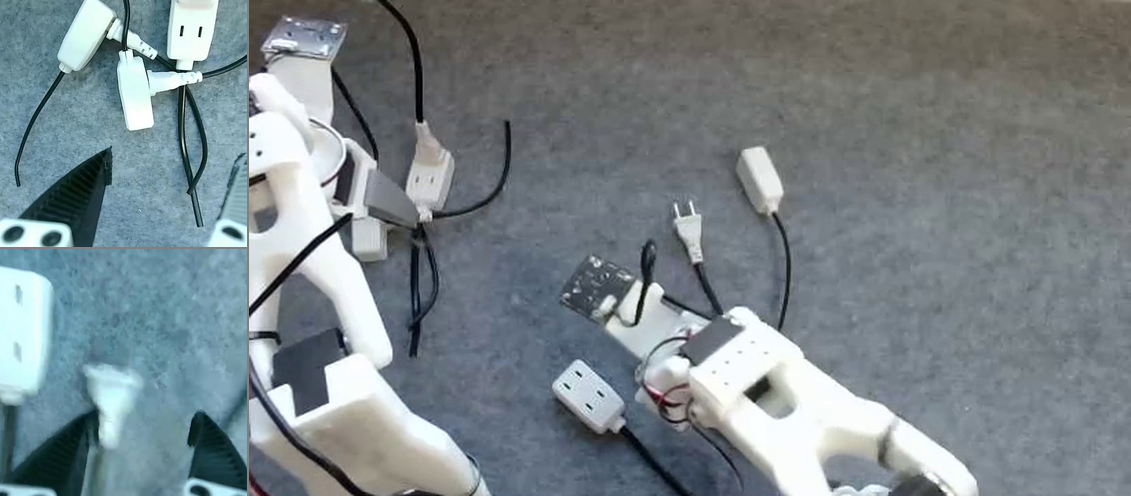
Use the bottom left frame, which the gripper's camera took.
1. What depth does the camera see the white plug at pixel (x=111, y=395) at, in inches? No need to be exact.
4 inches
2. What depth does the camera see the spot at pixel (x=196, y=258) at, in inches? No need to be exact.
4 inches
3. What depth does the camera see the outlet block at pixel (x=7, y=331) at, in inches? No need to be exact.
3 inches
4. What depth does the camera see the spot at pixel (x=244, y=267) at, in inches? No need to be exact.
4 inches
